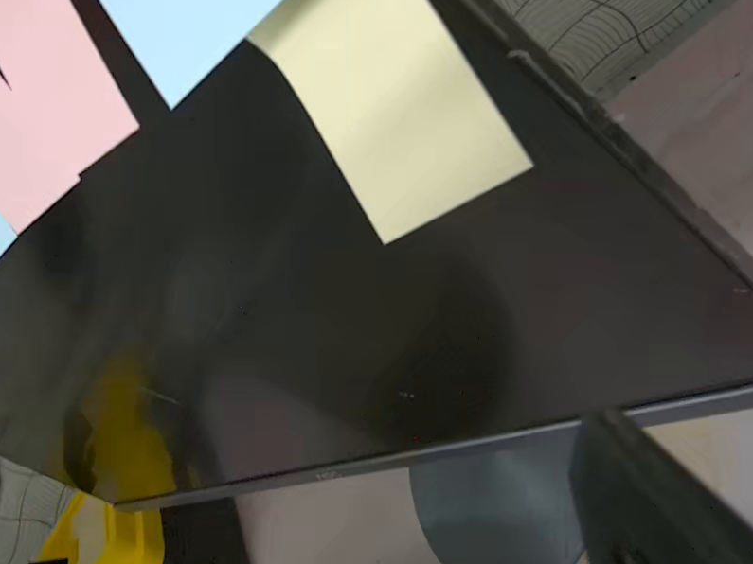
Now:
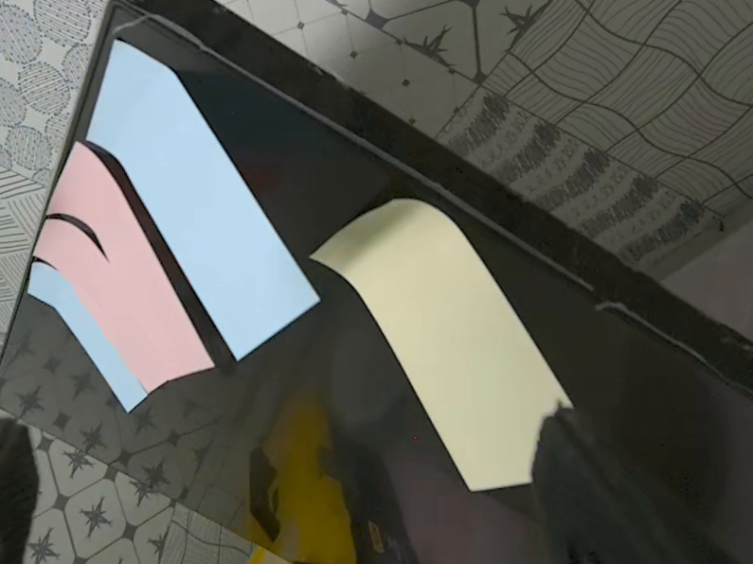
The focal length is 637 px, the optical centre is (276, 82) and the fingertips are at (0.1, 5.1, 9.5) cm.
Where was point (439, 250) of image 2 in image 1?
out of view
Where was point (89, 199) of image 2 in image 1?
out of view
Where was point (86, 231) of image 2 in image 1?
out of view
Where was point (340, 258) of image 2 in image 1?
[278, 27]
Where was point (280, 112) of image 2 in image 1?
out of view
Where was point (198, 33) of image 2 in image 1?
out of view
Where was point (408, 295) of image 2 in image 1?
[347, 61]
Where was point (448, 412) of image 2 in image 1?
[373, 171]
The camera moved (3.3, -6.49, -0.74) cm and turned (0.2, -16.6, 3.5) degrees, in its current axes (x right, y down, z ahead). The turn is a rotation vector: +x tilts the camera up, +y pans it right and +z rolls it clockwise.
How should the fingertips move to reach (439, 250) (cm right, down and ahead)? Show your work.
Match in image 1: out of view, so can't triangulate
Depth by eye ≈ 16.3 cm
Right of the camera ≈ 4.2 cm
Down from the camera ≈ 4.0 cm
Offset = (right, down, depth) − fingertips = (4.2, 4.0, 16.3) − (0.1, 5.1, 9.5) = (4.1, -1.1, 6.8) cm
Between the fingers? no
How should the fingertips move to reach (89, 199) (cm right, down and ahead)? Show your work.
Match in image 1: out of view, so can't triangulate
Depth by eye ≈ 22.1 cm
Right of the camera ≈ -6.5 cm
Down from the camera ≈ 3.8 cm
Offset = (right, down, depth) − fingertips = (-6.5, 3.8, 22.1) − (0.1, 5.1, 9.5) = (-6.6, -1.3, 12.6) cm
Between the fingers? no
